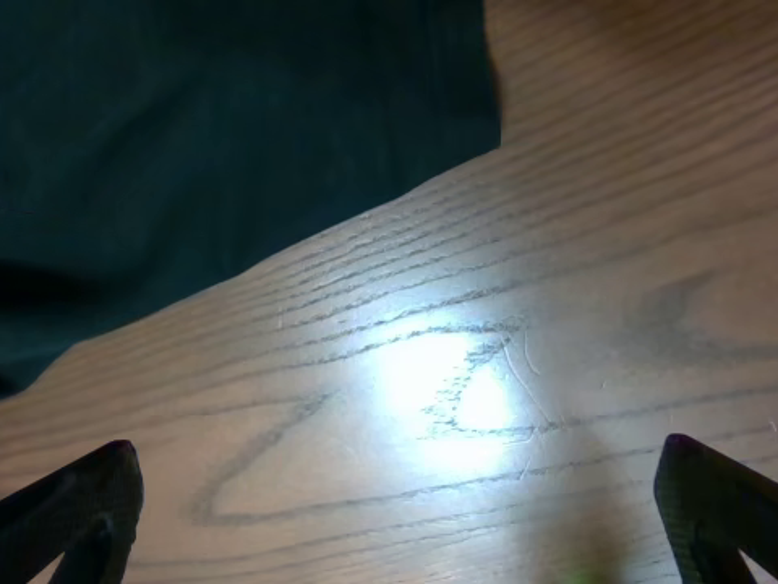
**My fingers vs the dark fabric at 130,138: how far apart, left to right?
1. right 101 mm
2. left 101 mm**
2

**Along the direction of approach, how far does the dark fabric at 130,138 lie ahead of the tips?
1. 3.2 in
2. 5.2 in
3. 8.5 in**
2

